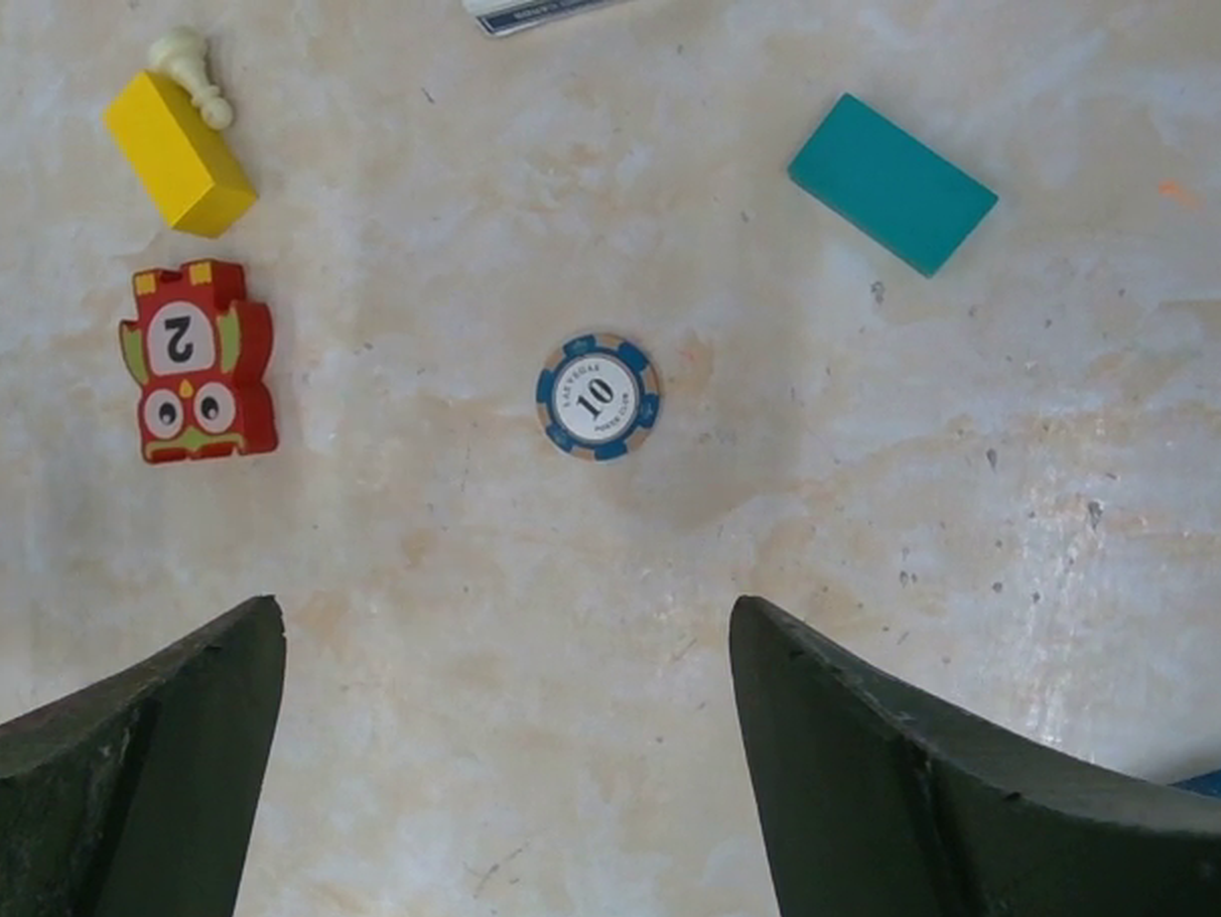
[request] How broad is the chip at (597, 387) in centimeters? Roughly is fine.
[reply] 4
[request] The yellow block at (188, 170): how wide in centimeters? Roughly is fine.
[reply] 3
[request] Please give distance of the yellow block at (188, 170) from the chip at (597, 387). Report lengths in centimeters. Roughly is fine.
[reply] 16
[request] Can you tell how far the yellow block at (188, 170) is from the camera in centimeters? Roughly is fine.
[reply] 29
[request] Quick one: depth of the chip at (597, 387) in centimeters? Roughly is fine.
[reply] 28
